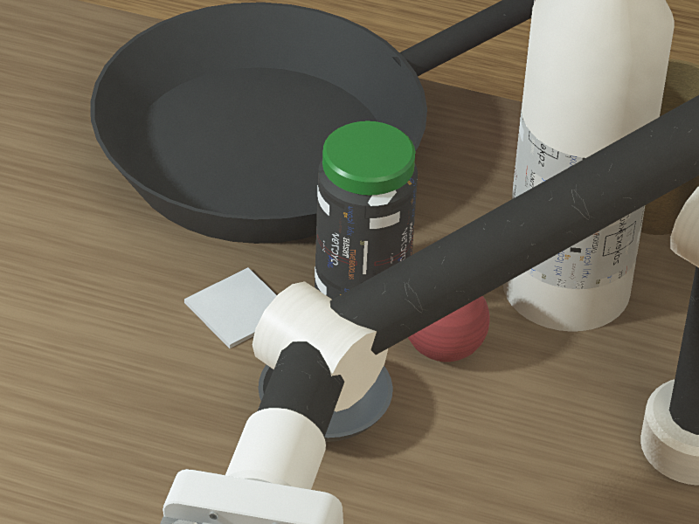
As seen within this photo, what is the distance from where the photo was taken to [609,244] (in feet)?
5.030

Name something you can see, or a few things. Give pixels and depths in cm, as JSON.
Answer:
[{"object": "tile", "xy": [232, 306], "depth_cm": 158.4}, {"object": "pan", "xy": [259, 107], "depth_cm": 173.5}]

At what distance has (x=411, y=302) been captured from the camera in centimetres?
131.4

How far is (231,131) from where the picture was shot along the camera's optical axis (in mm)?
1715

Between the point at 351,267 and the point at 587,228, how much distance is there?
0.854 feet

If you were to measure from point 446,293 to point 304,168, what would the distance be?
39.2cm

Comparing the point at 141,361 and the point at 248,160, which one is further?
the point at 248,160

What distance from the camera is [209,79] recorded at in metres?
1.757

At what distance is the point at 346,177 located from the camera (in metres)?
1.492

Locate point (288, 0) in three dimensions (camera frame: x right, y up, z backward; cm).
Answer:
(-7.4, 31.8, -285.7)

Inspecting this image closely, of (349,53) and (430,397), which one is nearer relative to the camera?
(430,397)

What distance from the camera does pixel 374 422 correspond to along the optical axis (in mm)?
1486

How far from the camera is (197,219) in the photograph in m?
1.609

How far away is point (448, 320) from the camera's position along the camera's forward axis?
4.986 feet

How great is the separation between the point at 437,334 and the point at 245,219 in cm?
16.2

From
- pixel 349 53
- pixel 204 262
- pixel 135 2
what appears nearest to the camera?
pixel 204 262

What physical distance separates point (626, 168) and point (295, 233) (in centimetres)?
37.1

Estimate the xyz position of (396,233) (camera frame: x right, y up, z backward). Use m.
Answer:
(0.030, 0.018, -1.526)
